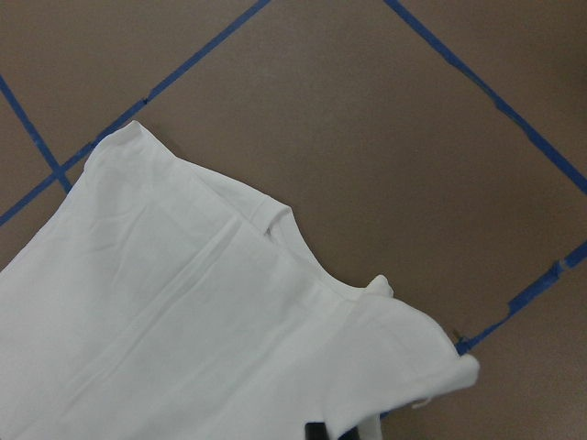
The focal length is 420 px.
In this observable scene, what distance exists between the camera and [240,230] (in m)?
0.41

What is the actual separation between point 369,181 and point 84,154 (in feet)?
1.02

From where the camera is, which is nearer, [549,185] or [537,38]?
[549,185]

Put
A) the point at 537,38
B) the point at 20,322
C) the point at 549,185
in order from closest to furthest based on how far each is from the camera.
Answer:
the point at 549,185 → the point at 537,38 → the point at 20,322

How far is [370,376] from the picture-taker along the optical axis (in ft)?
0.77

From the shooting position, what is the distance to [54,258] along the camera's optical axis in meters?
0.45

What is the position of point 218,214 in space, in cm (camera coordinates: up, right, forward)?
(0.5, -7.6, 42.3)

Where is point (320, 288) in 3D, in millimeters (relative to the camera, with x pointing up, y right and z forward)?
(-64, 24, 390)

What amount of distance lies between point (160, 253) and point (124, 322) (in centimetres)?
7.5

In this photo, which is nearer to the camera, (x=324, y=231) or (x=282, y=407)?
(x=282, y=407)

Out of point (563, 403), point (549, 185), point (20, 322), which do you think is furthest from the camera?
point (20, 322)

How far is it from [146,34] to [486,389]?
499mm

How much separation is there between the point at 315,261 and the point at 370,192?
0.08 m

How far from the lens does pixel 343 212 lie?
0.40m

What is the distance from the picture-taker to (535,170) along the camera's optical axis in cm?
37.5

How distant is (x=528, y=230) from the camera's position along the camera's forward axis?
1.200 feet

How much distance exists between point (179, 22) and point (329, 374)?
1.371 ft

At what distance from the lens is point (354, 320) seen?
0.27m

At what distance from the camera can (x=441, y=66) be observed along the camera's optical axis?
16.17 inches

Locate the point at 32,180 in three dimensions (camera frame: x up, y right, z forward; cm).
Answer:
(4.3, -29.4, 47.5)

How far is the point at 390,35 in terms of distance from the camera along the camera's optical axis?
0.43 m

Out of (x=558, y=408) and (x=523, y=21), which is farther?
(x=523, y=21)

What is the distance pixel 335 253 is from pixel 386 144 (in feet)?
0.38
